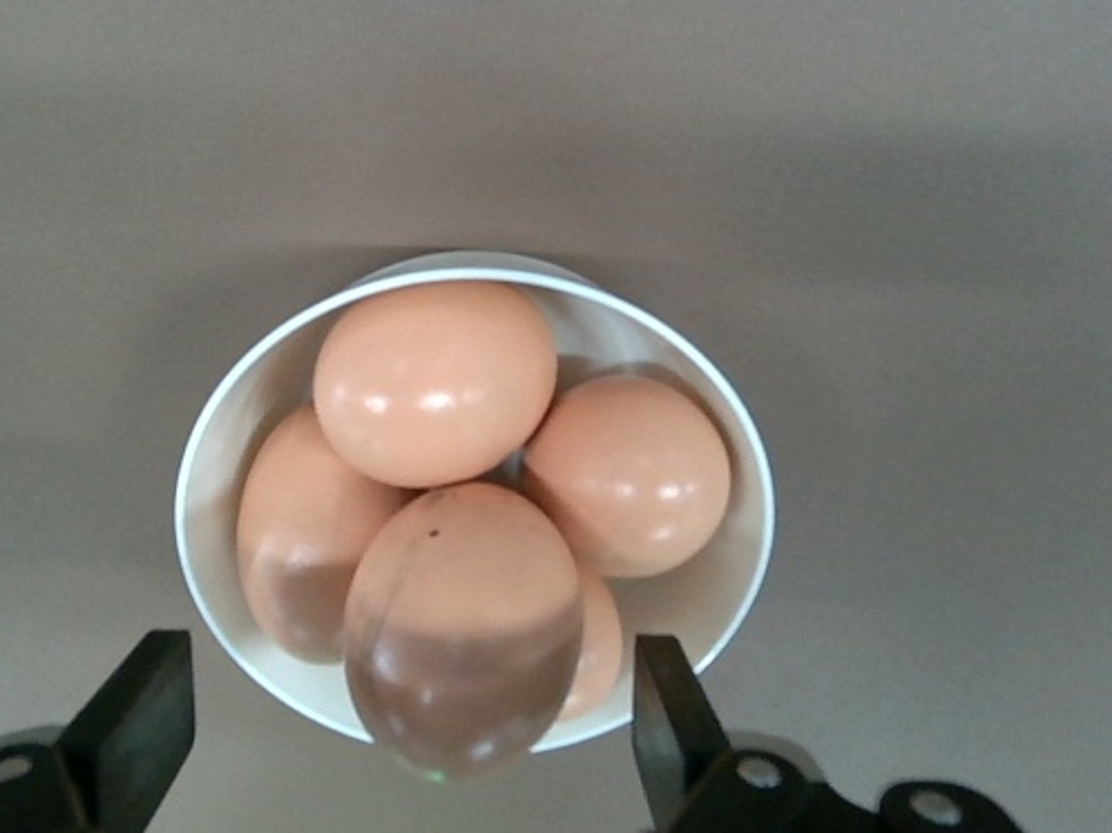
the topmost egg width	4.3 cm
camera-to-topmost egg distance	14.4 cm
